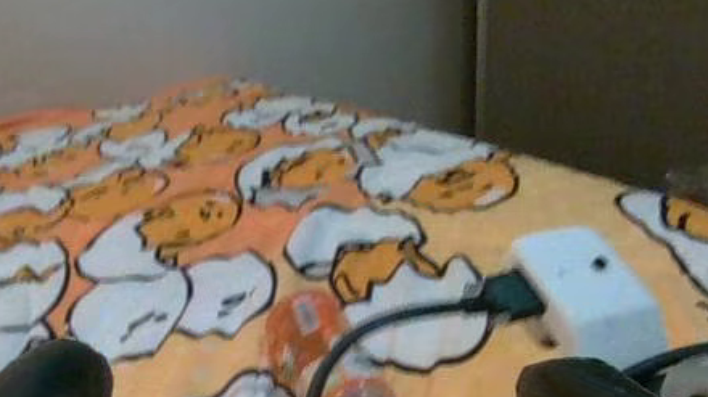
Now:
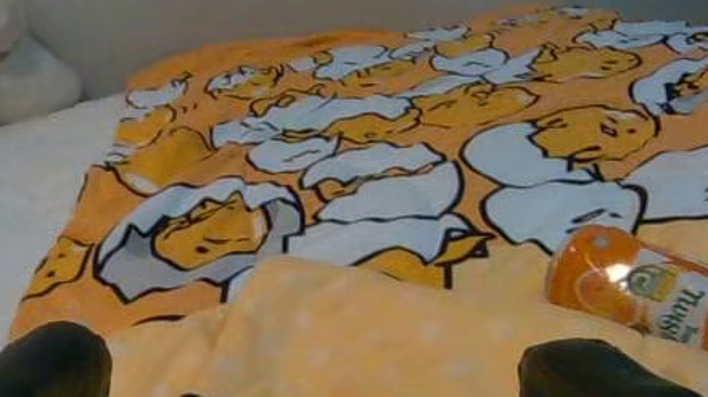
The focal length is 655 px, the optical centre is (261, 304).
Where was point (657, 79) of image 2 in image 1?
[259, 164]
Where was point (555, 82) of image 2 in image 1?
[189, 166]
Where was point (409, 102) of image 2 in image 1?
[66, 192]
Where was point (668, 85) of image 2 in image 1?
[265, 172]
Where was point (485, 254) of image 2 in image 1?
hidden
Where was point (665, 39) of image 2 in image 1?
[285, 118]
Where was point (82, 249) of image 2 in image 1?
out of view
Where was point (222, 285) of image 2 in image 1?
out of view
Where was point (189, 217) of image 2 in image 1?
out of view
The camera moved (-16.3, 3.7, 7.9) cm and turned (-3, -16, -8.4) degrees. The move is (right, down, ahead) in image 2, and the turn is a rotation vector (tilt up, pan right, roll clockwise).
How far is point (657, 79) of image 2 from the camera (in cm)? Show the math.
Same point in image 1: (259, 164)
Lens distortion: small
Without the rotation = (259, 164) rotated by (3, 16, 8.4) degrees = (472, 136)
Shift in x = 472 − 657 = -185 px
Pixels from centre = 472 − 261 = 211 px
Depth = (focal length × move right − pixels from centre × move ahead) ÷ shift = (655 × (-16.3) − 211 × 7.9) ÷ (-185) = (-10676.5 − 1666.9) ÷ (-185) = -12343.4 ÷ (-185) = 66.7 cm
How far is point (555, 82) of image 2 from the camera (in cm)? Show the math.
Same point in image 1: (189, 166)
Lens distortion: small
Without the rotation = (189, 166) rotated by (3, 16, 8.4) degrees = (397, 132)
Shift in x = 397 − 555 = -158 px
Pixels from centre = 397 − 261 = 136 px
Depth = (focal length × move right − pixels from centre × move ahead) ÷ shift = (655 × (-16.3) − 136 × 7.9) ÷ (-158) = (-10676.5 − 1074.4) ÷ (-158) = -11750.9 ÷ (-158) = 74.4 cm
